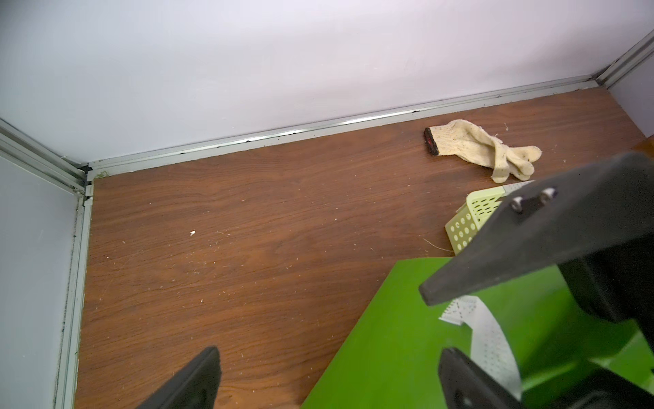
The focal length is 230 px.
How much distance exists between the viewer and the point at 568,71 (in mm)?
525

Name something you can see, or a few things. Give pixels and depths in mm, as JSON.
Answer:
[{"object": "cream knit glove", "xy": [484, 149], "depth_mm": 451}]

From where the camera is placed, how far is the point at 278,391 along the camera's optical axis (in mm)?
308

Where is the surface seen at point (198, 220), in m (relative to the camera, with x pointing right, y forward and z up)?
(-0.218, 0.389, 0.002)

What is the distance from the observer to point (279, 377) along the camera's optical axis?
12.34 inches

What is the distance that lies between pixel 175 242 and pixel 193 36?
0.28m

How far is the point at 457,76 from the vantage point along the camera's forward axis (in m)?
0.46

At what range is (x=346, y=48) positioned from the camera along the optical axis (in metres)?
0.36

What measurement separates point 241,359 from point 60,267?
322mm

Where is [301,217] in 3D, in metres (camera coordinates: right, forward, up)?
(-0.045, 0.399, 0.005)

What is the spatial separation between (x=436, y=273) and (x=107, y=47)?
0.45 m

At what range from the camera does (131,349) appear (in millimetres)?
319

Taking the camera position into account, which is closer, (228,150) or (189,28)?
(189,28)

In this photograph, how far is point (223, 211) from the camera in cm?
39.7

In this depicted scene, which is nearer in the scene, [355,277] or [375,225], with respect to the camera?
[355,277]

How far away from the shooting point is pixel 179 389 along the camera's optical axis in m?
0.07

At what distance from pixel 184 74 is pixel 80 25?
0.10 meters

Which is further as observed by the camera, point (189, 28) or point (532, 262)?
point (189, 28)
